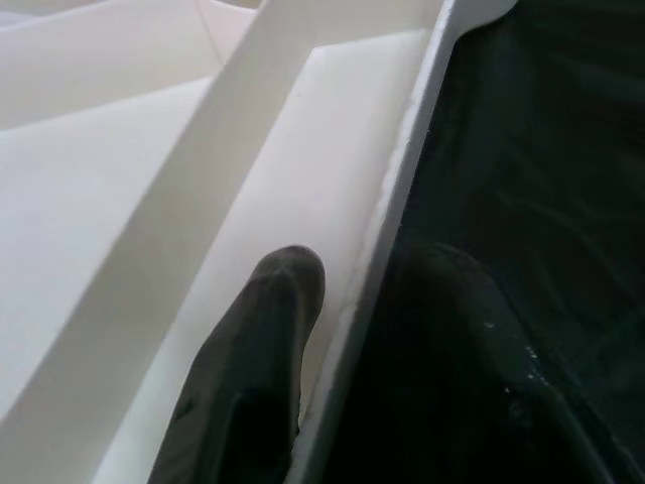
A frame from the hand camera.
> Next, the distance between point (10, 119) and point (348, 65). In m, please.
Roughly 0.197 metres.
> Quick one: point (315, 405) or point (291, 15), which is farther out from the camera?
Point (291, 15).
> Compute the depth of point (10, 119) in camera coordinates. In m, please.
Roughly 0.232 metres.
